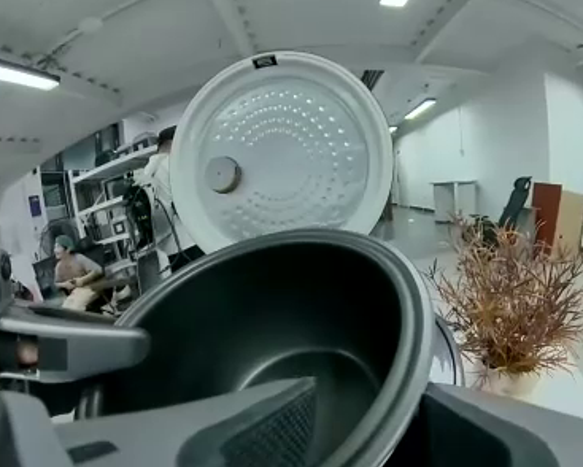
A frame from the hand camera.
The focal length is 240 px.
Checking pixel x=404, y=70 against the pot near x=258, y=332, the farther from the camera turns out to be pixel x=404, y=70.
Checking pixel x=442, y=121 against pixel x=293, y=329, the farther from the camera turns out to be pixel x=442, y=121.
Checking pixel x=505, y=350 against pixel x=556, y=80, the farther from the camera turns out to be pixel x=556, y=80.
